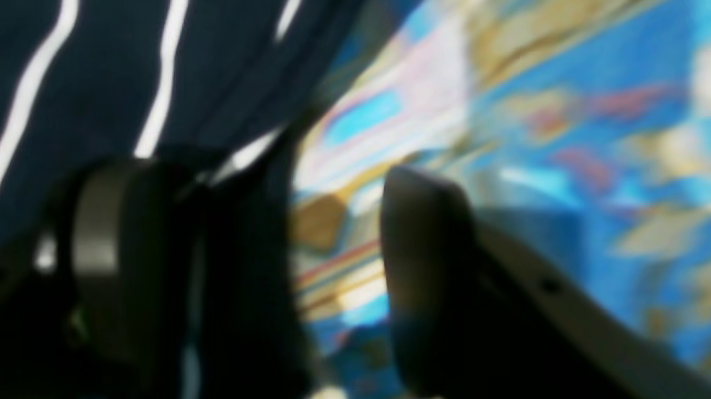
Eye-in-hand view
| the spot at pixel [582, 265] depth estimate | 13.0 centimetres |
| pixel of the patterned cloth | [625, 111] |
